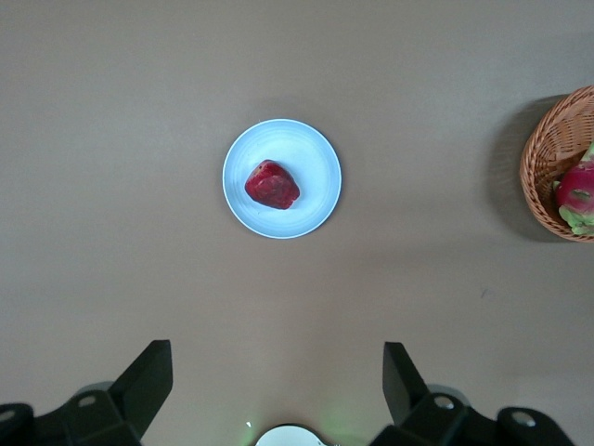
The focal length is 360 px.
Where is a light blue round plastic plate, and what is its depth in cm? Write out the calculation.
Pixel: (285, 141)
Opposite edges: (282, 119), (282, 238)
Apparent size = 238 - 119 = 119 px
Real size ≈ 19.8 cm
Depth = focal length · real size / apparent size = 360 · 19.8 / 119 = 59.9 cm
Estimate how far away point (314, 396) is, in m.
0.693
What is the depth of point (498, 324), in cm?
66.4
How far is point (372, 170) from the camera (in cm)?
61.8
